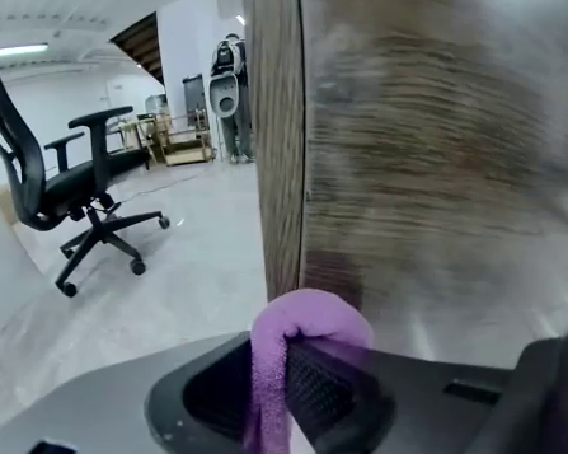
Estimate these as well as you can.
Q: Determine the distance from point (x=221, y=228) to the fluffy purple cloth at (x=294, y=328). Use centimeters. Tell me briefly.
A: Straight-line distance, point (x=221, y=228) to the fluffy purple cloth at (x=294, y=328): 94.8cm.
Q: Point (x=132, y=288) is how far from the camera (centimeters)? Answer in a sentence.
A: The distance between the lens and point (x=132, y=288) is 59.0cm.
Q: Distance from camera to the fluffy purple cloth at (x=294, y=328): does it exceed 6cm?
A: Yes
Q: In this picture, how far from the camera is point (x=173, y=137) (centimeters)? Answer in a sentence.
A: The z-distance from the camera to point (x=173, y=137) is 266.7cm.
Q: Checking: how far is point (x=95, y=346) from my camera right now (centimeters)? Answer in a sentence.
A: Measured from the camera, point (x=95, y=346) is 36.6cm away.
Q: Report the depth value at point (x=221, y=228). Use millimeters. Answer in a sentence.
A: Point (x=221, y=228) sits 973mm from the camera.
